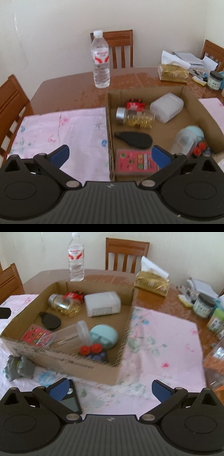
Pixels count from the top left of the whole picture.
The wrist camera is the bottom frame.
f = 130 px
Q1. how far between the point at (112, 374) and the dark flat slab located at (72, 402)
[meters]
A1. 0.088 meters

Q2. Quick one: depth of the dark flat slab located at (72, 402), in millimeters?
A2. 195 millimeters

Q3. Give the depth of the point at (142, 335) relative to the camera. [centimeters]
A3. 30.5 centimeters

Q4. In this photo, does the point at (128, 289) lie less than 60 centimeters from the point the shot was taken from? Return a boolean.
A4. true

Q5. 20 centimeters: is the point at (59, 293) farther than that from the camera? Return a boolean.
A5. true

